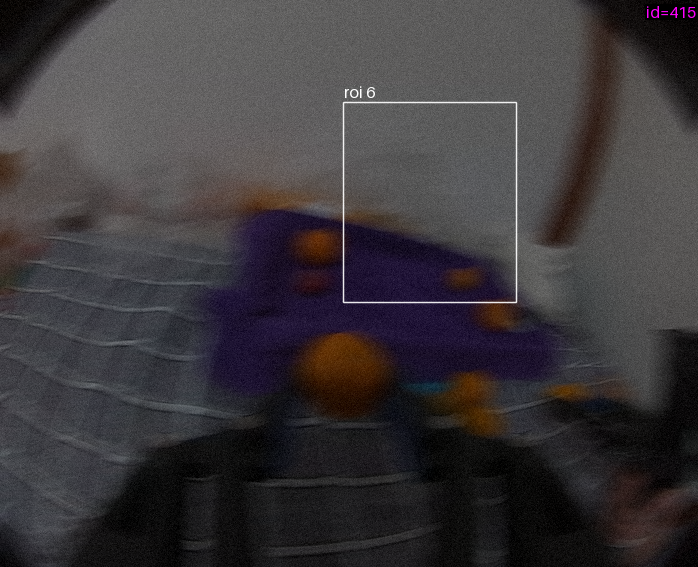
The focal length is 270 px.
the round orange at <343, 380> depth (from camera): 0.100 m.
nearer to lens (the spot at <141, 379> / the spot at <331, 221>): The spot at <141, 379>.
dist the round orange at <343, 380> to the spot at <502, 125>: 0.612 m.
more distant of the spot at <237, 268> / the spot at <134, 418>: The spot at <237, 268>.
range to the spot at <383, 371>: 0.110 m.
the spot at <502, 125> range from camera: 0.406 m.
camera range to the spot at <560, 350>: 0.238 m.
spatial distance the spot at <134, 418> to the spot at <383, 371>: 0.140 m.
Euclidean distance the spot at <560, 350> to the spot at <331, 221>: 0.326 m.
